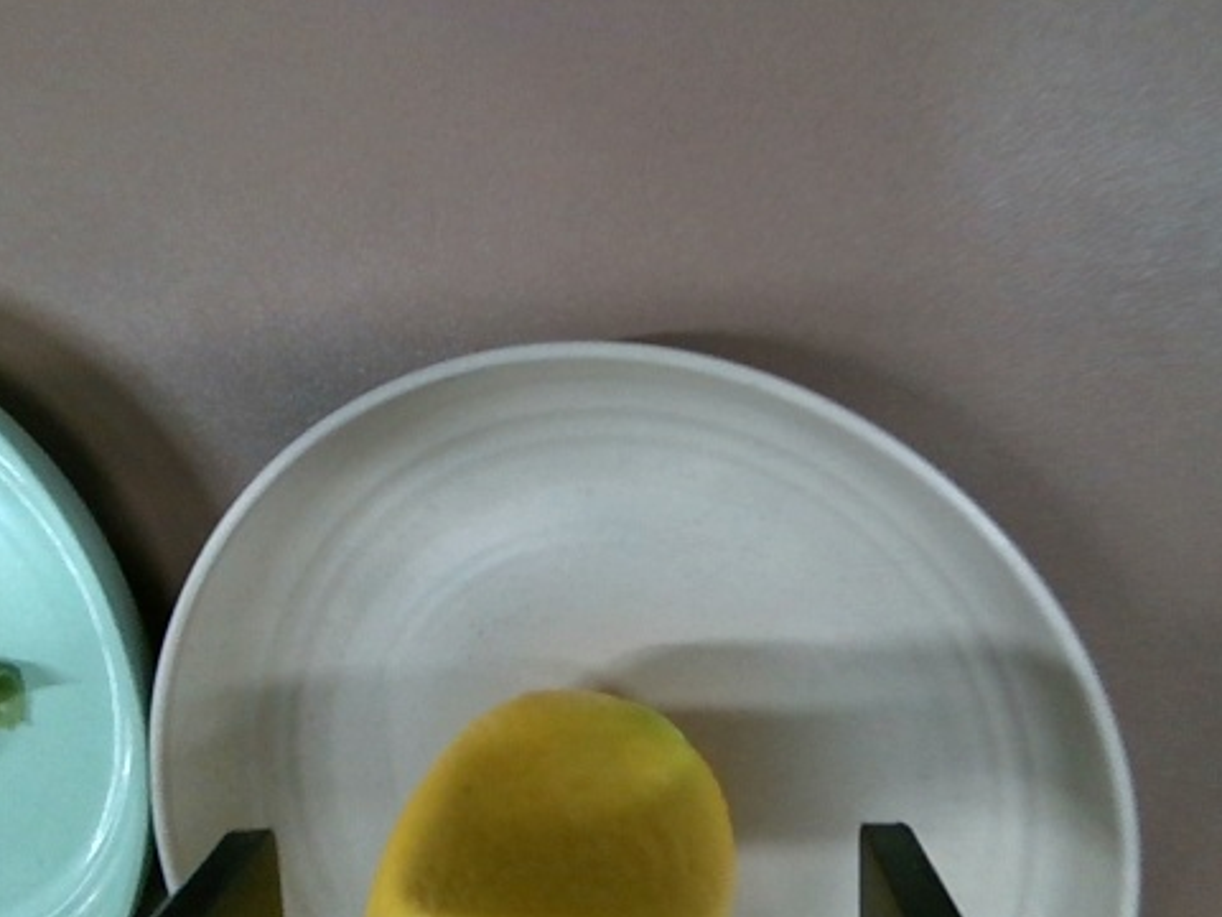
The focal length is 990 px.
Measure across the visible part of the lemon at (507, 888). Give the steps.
Actual size ≈ 6.1 cm
Opposite edges: (372, 888), (731, 888)
Apparent size = 731 - 372 = 359 px
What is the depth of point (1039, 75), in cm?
17.2
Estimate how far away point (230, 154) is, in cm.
20.7
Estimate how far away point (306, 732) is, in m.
0.218
